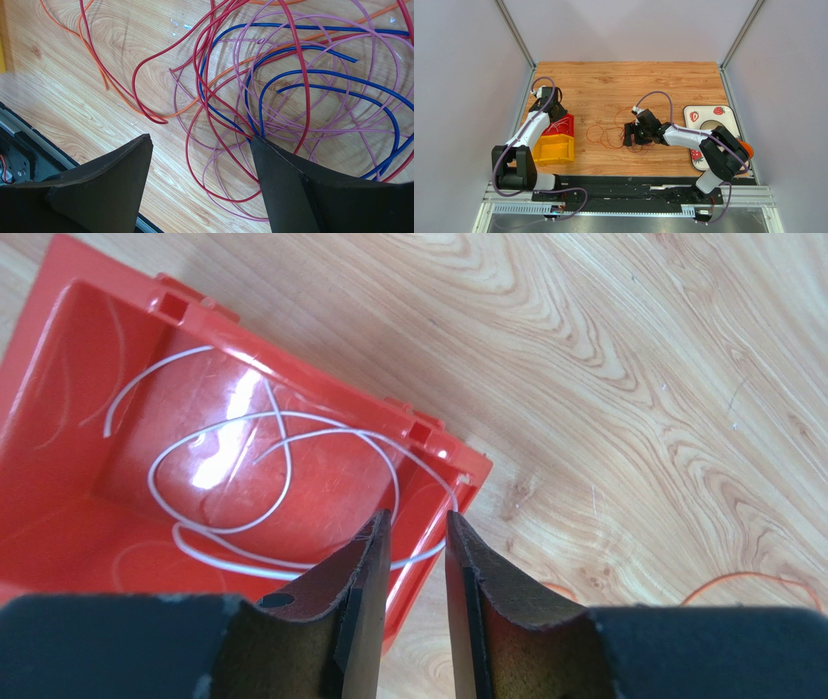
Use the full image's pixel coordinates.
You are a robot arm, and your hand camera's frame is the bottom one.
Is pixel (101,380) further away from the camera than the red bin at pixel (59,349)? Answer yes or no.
Yes
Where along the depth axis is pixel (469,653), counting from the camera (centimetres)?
8.2 centimetres
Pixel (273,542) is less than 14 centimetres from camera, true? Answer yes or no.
No
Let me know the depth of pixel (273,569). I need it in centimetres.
23.3 centimetres
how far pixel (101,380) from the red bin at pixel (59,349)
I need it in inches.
1.5 inches
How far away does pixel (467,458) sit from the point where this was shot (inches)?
6.8 inches
